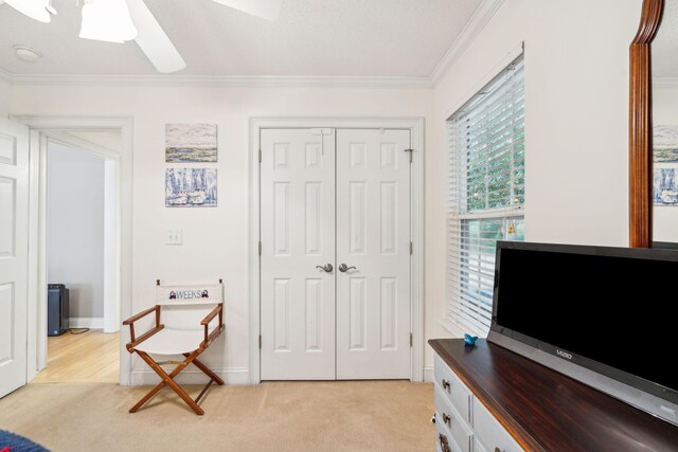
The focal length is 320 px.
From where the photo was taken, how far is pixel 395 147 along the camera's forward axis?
104 inches

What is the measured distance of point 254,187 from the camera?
8.55 feet

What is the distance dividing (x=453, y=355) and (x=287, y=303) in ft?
5.41

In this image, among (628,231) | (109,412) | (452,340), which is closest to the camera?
(628,231)

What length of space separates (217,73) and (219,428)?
8.43 ft

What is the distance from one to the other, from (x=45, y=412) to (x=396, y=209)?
2.91m

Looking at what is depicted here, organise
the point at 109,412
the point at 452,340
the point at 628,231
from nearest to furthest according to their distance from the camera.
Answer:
the point at 628,231 → the point at 452,340 → the point at 109,412

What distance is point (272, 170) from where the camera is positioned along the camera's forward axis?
2621mm

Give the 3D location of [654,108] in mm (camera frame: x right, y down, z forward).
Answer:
(888, -331, 898)

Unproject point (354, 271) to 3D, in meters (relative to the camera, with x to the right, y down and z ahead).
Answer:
(0.13, 0.38, 2.65)

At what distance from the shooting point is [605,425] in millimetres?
768

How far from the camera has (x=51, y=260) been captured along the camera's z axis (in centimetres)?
400

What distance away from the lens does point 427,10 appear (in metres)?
1.81

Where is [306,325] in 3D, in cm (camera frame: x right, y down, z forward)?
(-27, 83, 264)

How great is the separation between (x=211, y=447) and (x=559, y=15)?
2748 millimetres

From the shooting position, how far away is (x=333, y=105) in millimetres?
2637

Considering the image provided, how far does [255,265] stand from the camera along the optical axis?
2.61 m

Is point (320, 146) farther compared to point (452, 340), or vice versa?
point (320, 146)

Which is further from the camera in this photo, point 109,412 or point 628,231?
point 109,412

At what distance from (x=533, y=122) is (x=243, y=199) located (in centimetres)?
204

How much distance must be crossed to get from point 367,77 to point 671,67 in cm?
200

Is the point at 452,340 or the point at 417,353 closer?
the point at 452,340

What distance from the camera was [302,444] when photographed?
74.4 inches
